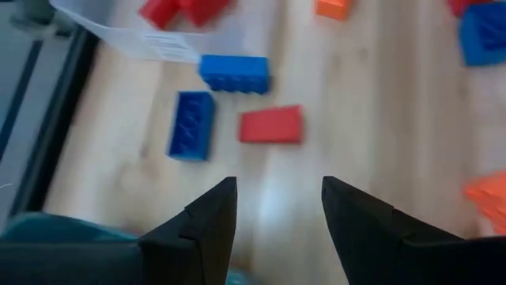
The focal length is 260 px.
Prompt: Within the frame, could more equal-width items be lined up side by side to the right of the blue brick near (x=484, y=18) than to its left?
Response: no

Prompt: Reading the image line by line, starting at the top like a page of text, which of the blue brick near (x=484, y=18) or the red block near (x=269, y=125) comes earlier?
Response: the blue brick

Prompt: If a tool must reach the blue block near (x=231, y=74) from the side not facing the blue brick near (x=484, y=18), is that left or right, from the camera's view?
Response: left

Prompt: If the picture were mirrored top-to-bottom, would the blue brick near (x=484, y=18) then sit nearer the top edge than the red block near (x=269, y=125)?
Response: no

